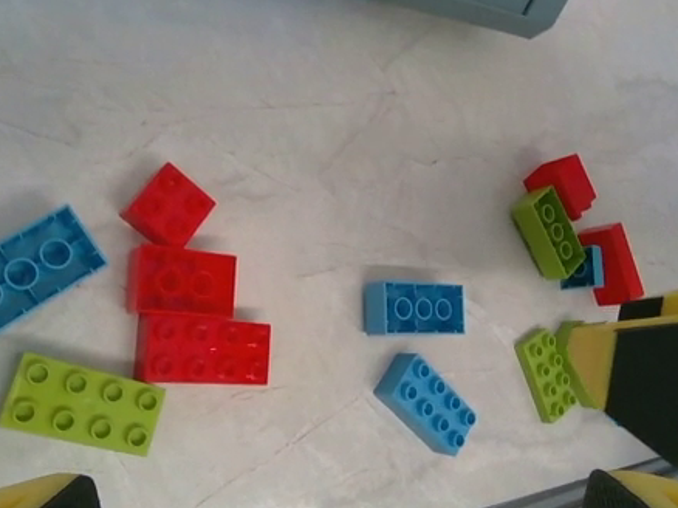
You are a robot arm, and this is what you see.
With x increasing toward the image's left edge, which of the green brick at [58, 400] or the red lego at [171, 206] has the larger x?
the green brick
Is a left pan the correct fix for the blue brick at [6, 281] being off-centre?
yes
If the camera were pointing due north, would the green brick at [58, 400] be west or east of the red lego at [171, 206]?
west
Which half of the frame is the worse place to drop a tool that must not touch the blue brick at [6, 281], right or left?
left
